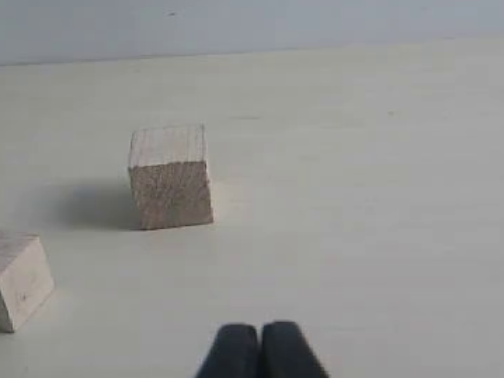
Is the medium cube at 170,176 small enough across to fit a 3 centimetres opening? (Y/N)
N

